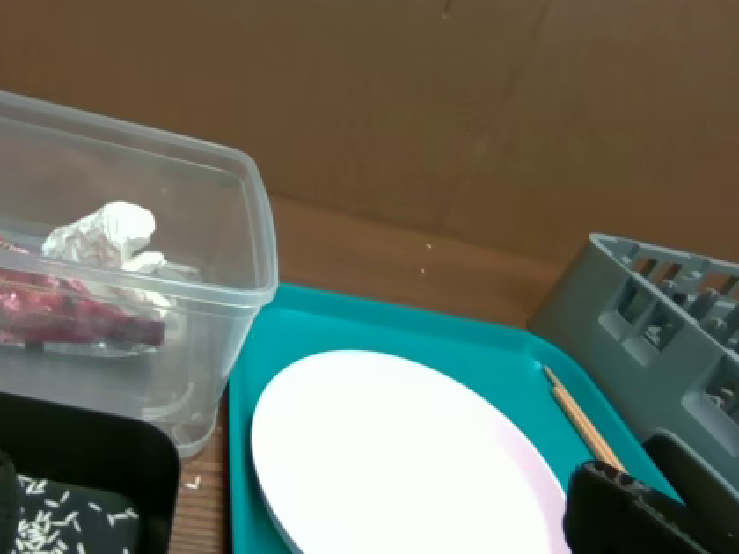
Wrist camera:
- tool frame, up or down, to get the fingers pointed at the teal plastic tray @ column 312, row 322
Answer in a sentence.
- In the end effector's frame, the vertical direction toward the teal plastic tray @ column 312, row 322 is down.
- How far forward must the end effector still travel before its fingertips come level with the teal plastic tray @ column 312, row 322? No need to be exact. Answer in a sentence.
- The forward offset of the teal plastic tray @ column 312, row 322 from the gripper's fingertips along the gripper's pointing direction is 0.31 meters.
